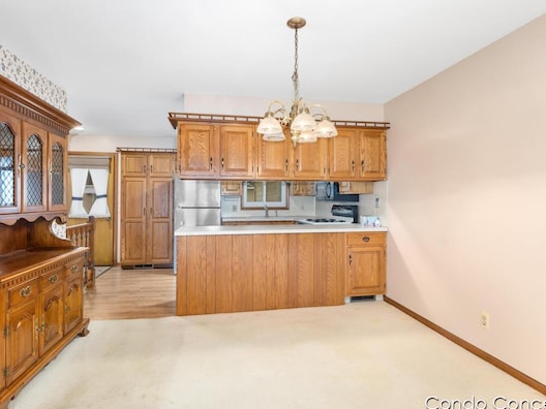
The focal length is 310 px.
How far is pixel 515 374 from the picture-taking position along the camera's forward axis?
7.46ft

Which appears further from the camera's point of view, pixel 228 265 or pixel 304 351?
pixel 228 265

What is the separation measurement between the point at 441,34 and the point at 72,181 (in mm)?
5848

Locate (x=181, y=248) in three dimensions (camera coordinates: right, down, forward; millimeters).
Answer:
(-980, 469, 3270)

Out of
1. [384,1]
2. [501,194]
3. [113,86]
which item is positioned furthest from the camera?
[113,86]

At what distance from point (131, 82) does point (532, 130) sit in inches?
138

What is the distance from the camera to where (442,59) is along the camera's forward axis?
276 centimetres

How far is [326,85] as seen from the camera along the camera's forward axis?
3.38 m

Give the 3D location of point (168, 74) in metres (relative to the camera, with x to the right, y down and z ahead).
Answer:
(-1.04, -1.28, 3.02)

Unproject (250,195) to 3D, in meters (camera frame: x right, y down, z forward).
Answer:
(-0.41, -0.16, 5.54)

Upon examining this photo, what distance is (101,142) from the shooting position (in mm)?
5687

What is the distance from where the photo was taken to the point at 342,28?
2.24 metres

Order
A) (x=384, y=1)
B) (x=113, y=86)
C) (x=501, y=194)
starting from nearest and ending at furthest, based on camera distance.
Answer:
1. (x=384, y=1)
2. (x=501, y=194)
3. (x=113, y=86)

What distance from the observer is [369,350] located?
2.60 meters

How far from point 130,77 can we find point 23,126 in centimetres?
130

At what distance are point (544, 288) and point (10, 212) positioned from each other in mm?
3502

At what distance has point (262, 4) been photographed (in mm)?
1956

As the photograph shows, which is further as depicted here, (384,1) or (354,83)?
(354,83)

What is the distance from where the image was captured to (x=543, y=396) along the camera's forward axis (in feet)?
6.78

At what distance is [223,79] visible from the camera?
3121mm

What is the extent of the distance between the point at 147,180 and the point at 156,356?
3.89m

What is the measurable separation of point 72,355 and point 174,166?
3.84 meters

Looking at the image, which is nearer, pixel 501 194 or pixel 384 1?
pixel 384 1
